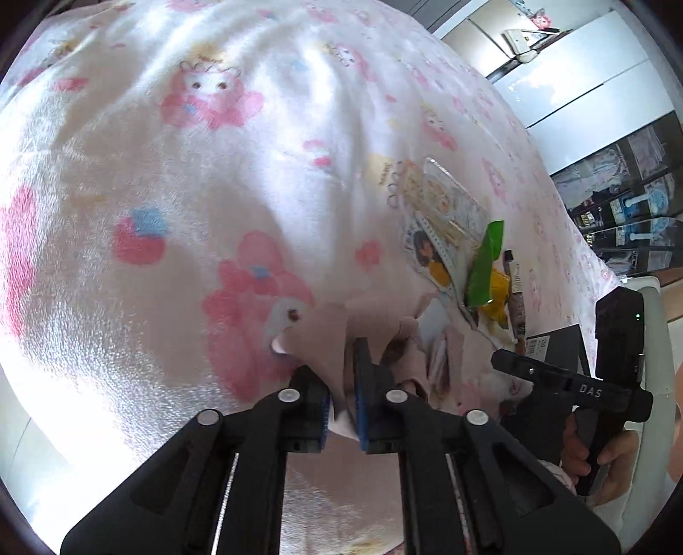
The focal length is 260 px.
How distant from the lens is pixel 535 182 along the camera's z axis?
62.3 centimetres

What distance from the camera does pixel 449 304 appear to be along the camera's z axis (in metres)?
0.23

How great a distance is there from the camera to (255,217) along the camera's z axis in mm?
147

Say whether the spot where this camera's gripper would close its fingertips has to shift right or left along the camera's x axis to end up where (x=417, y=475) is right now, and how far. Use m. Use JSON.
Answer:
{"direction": "right", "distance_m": 0.018}

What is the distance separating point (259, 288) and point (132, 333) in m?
0.07

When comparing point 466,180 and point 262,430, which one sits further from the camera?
point 466,180

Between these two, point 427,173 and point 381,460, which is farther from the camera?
point 427,173

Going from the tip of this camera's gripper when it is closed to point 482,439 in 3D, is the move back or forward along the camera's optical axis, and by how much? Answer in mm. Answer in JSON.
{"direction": "back", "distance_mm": 76}

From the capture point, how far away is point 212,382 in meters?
0.12

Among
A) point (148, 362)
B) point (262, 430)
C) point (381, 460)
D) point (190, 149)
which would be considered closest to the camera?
point (262, 430)

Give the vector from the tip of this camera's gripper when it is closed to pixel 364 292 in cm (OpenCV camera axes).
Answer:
(1.7, -2.6, 5.1)

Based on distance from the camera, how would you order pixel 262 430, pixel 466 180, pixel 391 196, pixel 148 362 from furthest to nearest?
pixel 466 180 → pixel 391 196 → pixel 148 362 → pixel 262 430

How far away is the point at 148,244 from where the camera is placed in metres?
0.11

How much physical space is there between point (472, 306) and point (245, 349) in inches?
8.13

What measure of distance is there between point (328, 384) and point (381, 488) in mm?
133

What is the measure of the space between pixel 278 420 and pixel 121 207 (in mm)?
126

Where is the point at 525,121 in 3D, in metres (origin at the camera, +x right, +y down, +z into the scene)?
(1.260, -1.074, 1.200)

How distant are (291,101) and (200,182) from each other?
110 millimetres

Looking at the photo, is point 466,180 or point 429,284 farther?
point 466,180

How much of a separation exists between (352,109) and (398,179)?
0.277ft

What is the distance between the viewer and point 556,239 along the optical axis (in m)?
0.61

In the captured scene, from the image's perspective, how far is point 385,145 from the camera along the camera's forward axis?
230 millimetres

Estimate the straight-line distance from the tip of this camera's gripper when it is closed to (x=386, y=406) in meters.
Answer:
0.06

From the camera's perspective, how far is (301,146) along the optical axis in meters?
0.18

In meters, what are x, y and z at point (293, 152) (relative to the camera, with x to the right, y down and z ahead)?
(-0.033, -0.091, 0.171)

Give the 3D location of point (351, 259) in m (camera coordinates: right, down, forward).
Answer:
(0.008, -0.014, 0.184)

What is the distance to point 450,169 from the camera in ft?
0.96
